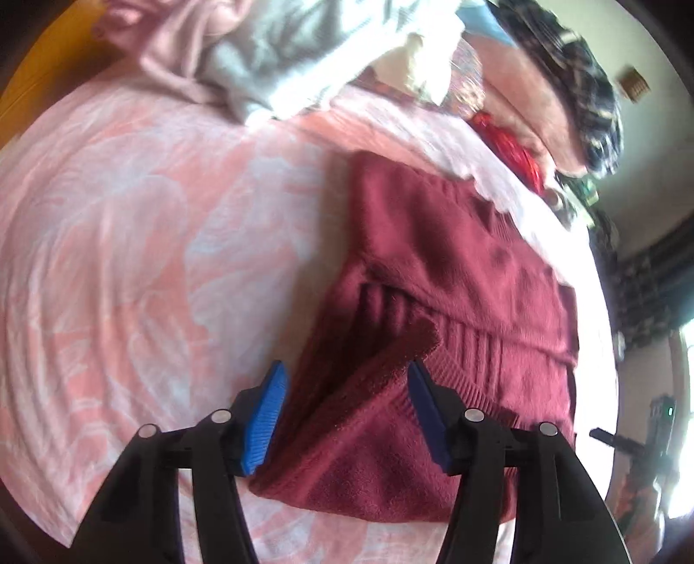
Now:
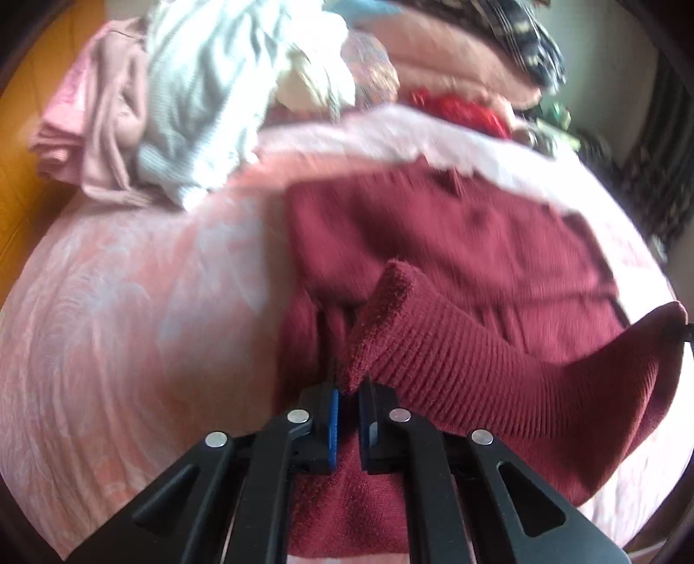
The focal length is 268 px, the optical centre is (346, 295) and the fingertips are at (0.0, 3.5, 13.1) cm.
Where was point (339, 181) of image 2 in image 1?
[404, 170]
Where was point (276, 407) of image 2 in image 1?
[305, 362]
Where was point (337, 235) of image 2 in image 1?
[395, 222]
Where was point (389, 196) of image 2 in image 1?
[443, 206]
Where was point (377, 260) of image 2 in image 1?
[422, 261]
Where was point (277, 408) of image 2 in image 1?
[308, 365]
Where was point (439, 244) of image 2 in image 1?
[469, 267]
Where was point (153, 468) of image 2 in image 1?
[146, 392]
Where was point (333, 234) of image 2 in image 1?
[392, 220]
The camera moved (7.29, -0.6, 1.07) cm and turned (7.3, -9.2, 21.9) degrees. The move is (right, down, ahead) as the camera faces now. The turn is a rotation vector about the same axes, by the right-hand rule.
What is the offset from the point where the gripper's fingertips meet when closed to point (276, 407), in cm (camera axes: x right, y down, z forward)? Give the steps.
In image 1: (305, 362)
Lens distortion: small
With the camera's turn undone = (305, 362) rotated by (-7.3, 9.2, -21.9) degrees = (382, 401)
Parallax in x = 382 - 276 = 106 px
Pixels from centre = 382 - 346 = 36 px
Depth = (focal length · move right - pixels from centre · move ahead) / parallax = (268 · 7.29 - 36 · 1.07) / 106 = (1953.72 - 38.52) / 106 = 1915.2 / 106 = 18.1 cm
Right of the camera ≈ -5.2 cm
Down from the camera ≈ 8.2 cm
From the fingertips = (right, down, depth) - fingertips = (-5.2, 8.2, 18.1) - (0.0, 3.5, 13.1) = (-5.2, 4.7, 5.0) cm
Between the fingers? no
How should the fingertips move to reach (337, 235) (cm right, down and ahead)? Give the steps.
In image 1: (395, 222)
Lens distortion: small
With the camera's turn undone = (395, 222) rotated by (-7.3, 9.2, -21.9) degrees = (413, 234)
Parallax in x = 413 - 337 = 76 px
Pixels from centre = 413 - 346 = 67 px
Depth = (focal length · move right - pixels from centre · move ahead) / parallax = (268 · 7.29 - 67 · 1.07) / 76 = (1953.72 - 71.69) / 76 = 1882.03 / 76 = 24.8 cm
Right of the camera = (x - centre x) · depth / focal length = (337 - 346) · 24.8 / 268 = -0.8 cm
Down from the camera = (y - centre y) · depth / focal length = (235 - 295) · 24.8 / 268 = -5.6 cm
From the fingertips = (right, down, depth) - fingertips = (-0.8, -5.6, 24.8) - (0.0, 3.5, 13.1) = (-0.8, -9.1, 11.7) cm
Between the fingers? no
